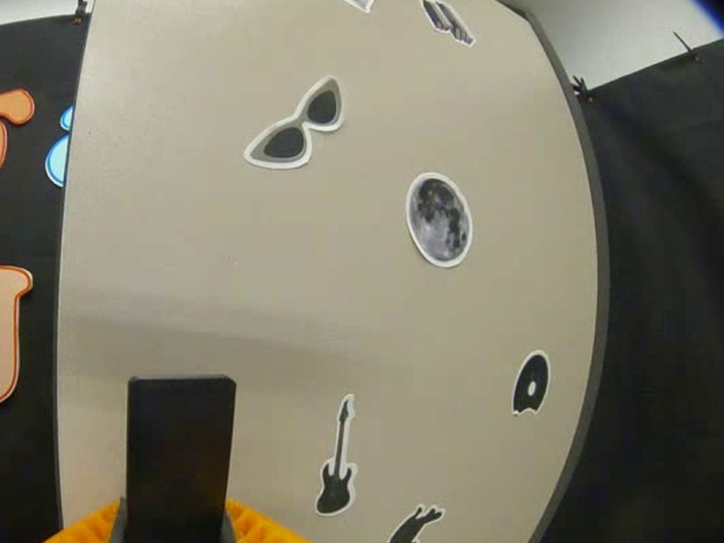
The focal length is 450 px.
How far into the scene is the surface at 31,282, counting from the camera? Reply in plain English.
Answer:
Measured from the camera, the surface at 31,282 is 58.8 cm away.
Let me know the depth of the surface at 139,285. Reply in plain English.
Answer:
From the lens, the surface at 139,285 is about 15.6 cm away.
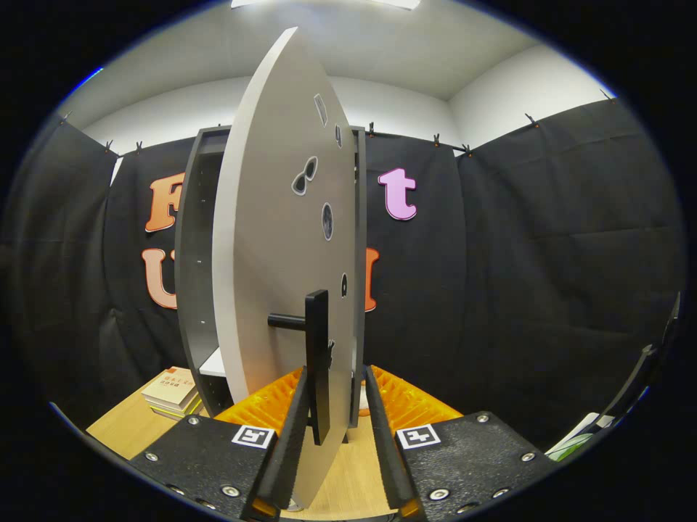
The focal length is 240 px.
How far into the scene is the dark grey shoe cabinet at 195,275, counting from the camera? Reply in plain English.
Answer:
Measured from the camera, the dark grey shoe cabinet at 195,275 is 44.9 cm away.
Let me know the depth of the surface at 394,182. Reply in plain English.
Answer:
From the lens, the surface at 394,182 is about 109.4 cm away.
